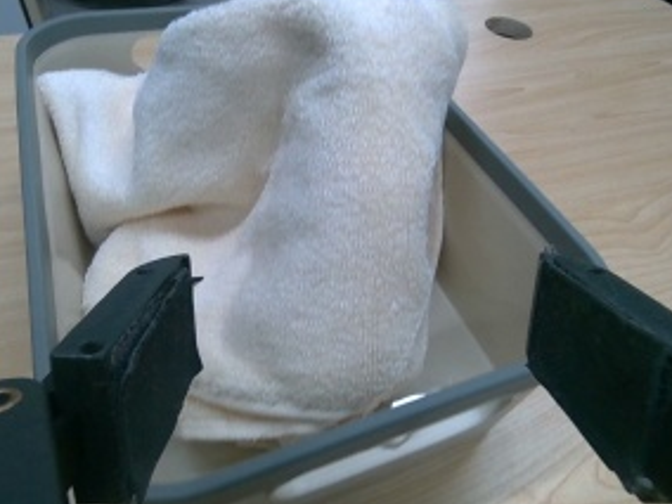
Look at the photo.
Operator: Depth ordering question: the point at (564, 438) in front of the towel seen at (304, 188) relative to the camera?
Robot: no
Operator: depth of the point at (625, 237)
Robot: approximately 34.3 cm
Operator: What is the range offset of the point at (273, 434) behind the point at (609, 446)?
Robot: approximately 9.4 cm
